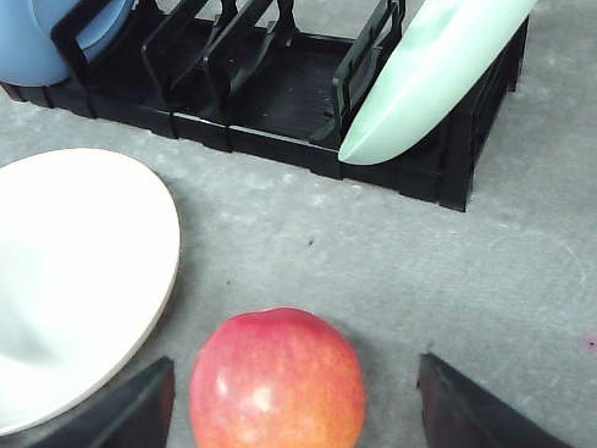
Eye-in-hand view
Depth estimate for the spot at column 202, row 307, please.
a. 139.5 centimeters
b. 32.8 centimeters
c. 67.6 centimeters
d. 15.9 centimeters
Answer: b. 32.8 centimeters
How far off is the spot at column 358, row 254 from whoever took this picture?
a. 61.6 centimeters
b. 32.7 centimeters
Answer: b. 32.7 centimeters
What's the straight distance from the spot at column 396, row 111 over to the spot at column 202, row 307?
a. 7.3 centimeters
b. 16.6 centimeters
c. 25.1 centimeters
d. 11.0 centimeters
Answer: b. 16.6 centimeters
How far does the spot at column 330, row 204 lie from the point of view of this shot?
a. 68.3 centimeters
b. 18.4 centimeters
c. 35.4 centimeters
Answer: c. 35.4 centimeters
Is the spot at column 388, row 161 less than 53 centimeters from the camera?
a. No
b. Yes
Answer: b. Yes
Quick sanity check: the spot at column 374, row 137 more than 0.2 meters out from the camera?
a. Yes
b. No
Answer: a. Yes
